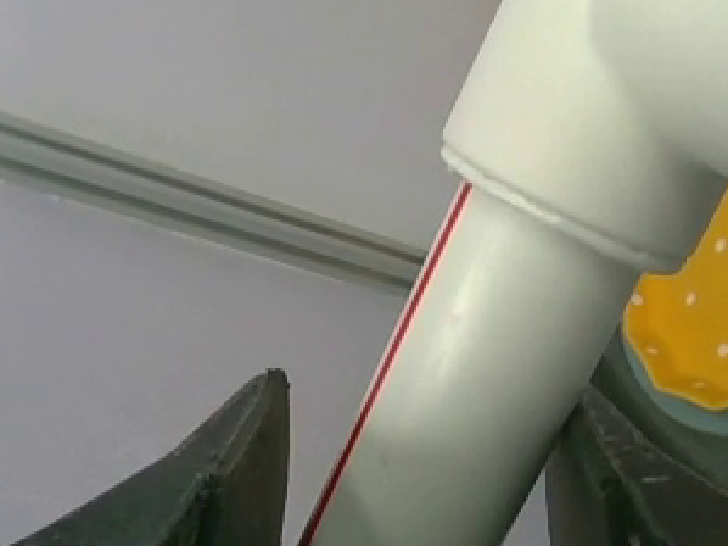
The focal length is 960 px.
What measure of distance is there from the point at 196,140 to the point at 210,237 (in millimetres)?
70

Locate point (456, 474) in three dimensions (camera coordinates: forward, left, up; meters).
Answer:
(0.121, -0.012, -0.026)

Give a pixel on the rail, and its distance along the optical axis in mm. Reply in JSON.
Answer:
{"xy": [495, 266], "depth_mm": 114}

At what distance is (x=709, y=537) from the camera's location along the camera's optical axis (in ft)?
0.269

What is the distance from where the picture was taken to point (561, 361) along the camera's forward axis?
0.385ft

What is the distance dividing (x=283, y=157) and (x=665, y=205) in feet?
1.885

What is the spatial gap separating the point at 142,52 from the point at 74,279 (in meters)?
0.147

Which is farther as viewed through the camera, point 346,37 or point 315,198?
point 315,198

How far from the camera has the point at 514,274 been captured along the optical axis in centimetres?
11.3

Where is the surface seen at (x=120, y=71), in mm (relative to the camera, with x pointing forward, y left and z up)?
(611, 152, 126)

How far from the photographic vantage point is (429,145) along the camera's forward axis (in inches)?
26.72

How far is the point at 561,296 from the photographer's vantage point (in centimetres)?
11.3

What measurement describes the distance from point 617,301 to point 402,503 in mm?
38

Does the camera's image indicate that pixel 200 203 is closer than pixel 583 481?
No

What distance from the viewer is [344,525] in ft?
0.416

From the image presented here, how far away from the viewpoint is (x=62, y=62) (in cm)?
60.3

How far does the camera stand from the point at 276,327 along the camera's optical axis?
65.7 centimetres

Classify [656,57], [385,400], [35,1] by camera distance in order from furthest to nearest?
[35,1] → [385,400] → [656,57]
